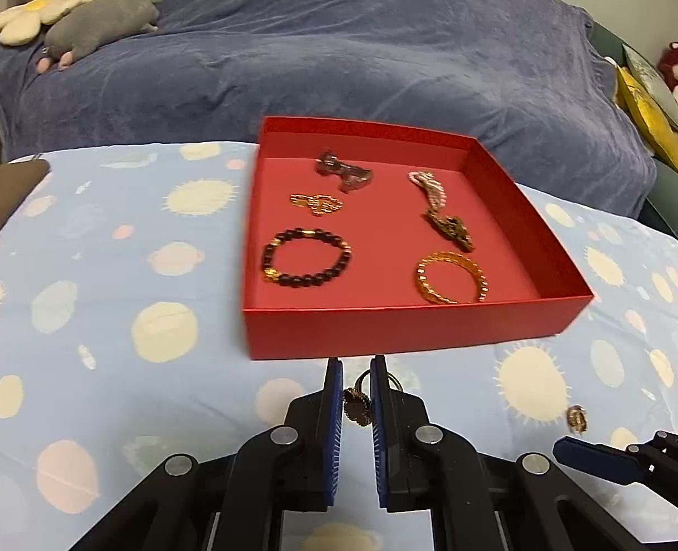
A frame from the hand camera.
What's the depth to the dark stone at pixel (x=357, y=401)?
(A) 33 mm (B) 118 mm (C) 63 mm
(B)
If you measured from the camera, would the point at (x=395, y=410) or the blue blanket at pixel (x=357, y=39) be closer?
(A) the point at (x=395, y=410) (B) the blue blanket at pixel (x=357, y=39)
(A)
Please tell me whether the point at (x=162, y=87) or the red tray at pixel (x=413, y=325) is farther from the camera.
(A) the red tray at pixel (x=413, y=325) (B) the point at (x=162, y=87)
(B)
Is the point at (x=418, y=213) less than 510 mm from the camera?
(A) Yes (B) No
(A)
